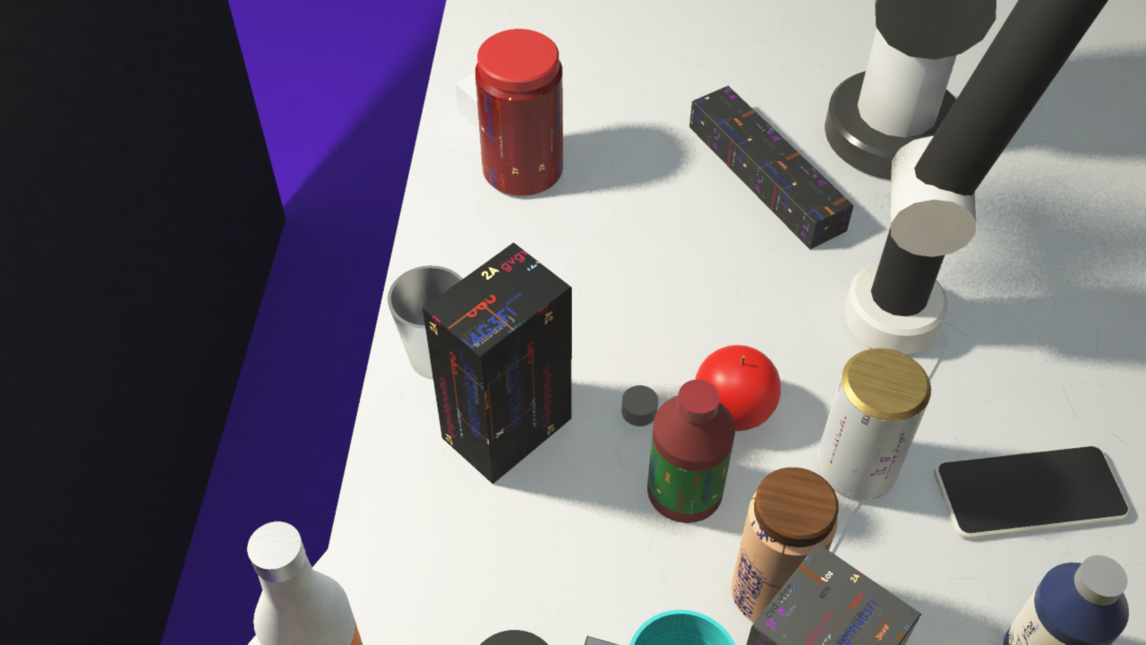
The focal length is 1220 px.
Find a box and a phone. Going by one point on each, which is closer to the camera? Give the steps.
Box: at (770, 167), depth ≈ 116.2 cm
Phone: at (1030, 492), depth ≈ 97.7 cm
Comparison: 97.7 < 116.2
Answer: phone
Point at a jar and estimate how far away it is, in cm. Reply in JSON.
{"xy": [781, 534], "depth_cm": 80.4}
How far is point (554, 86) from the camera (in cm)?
109.6
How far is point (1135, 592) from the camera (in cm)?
93.3
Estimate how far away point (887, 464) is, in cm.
93.4
